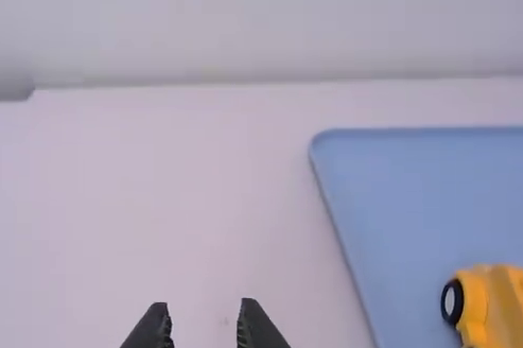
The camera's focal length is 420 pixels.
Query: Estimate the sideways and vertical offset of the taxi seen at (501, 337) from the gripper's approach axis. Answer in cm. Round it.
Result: 16 cm to the right / 10 cm down
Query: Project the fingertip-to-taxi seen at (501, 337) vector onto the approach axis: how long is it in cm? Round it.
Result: roughly 9 cm
